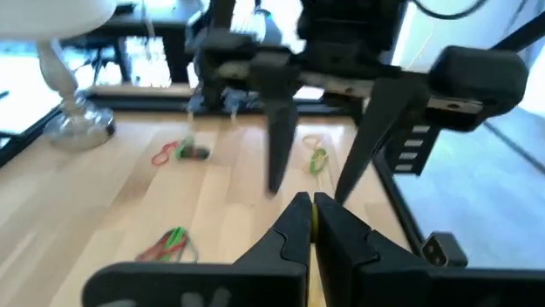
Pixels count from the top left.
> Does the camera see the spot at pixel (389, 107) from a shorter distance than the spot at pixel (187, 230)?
yes
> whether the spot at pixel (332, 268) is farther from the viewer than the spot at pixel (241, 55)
no
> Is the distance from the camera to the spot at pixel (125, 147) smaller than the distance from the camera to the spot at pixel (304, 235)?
no
